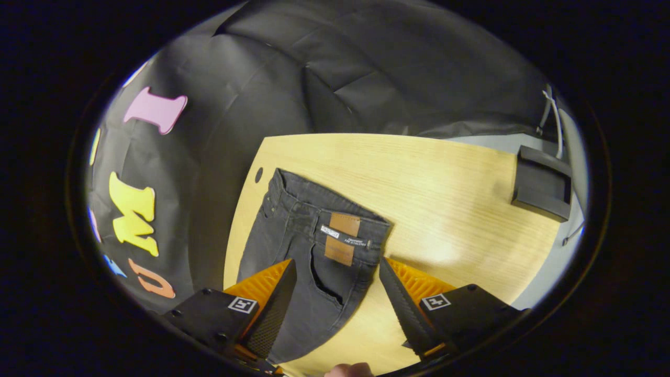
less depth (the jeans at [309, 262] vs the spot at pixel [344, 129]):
The jeans at [309, 262].
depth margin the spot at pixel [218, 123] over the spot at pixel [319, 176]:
7.1 in.
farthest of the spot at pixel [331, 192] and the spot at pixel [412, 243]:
The spot at pixel [331, 192].
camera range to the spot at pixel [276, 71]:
18.2 in.
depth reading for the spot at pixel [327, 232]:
8.5 in.
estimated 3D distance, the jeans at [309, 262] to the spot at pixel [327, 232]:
2.6 in.
